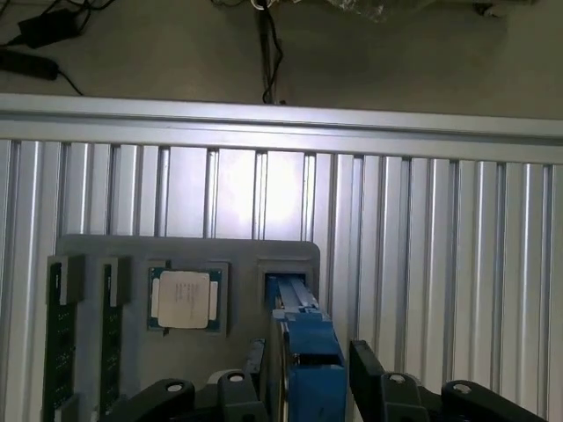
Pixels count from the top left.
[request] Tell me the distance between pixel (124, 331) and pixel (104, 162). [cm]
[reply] 13.4 cm
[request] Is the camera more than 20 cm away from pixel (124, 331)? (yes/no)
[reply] yes
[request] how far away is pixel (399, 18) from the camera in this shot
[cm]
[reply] 113.1 cm
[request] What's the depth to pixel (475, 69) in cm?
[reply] 114.6 cm
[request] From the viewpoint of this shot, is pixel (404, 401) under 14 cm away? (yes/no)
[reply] yes
